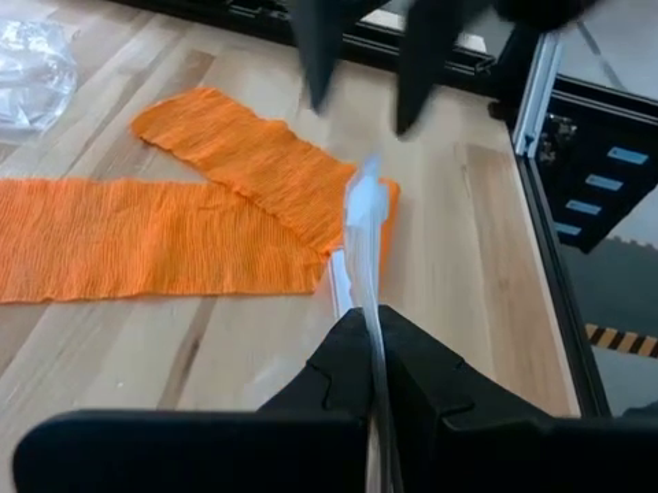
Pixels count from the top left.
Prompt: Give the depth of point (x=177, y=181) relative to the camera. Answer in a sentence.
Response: The estimated depth of point (x=177, y=181) from the camera is 33.3 cm.

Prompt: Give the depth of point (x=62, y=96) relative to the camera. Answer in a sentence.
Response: The estimated depth of point (x=62, y=96) from the camera is 36.5 cm.

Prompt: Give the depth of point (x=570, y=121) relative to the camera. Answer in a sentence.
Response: The estimated depth of point (x=570, y=121) from the camera is 53.4 cm.

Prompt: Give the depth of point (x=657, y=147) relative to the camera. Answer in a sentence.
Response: The estimated depth of point (x=657, y=147) from the camera is 53.3 cm.

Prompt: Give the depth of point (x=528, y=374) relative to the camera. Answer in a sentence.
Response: The estimated depth of point (x=528, y=374) from the camera is 28.3 cm.

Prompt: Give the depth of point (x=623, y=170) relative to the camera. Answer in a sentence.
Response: The estimated depth of point (x=623, y=170) from the camera is 55.7 cm.

